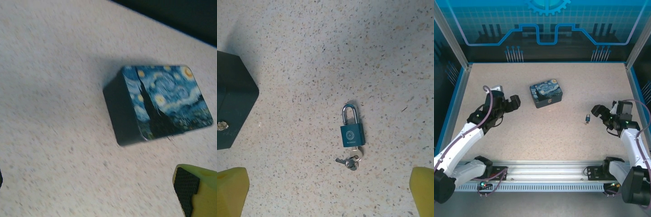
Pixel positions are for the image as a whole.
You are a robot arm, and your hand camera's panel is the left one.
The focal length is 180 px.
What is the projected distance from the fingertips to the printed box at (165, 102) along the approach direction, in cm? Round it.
21 centimetres from the fingertips.

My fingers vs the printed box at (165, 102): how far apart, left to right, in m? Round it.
0.13 metres to the right or so.

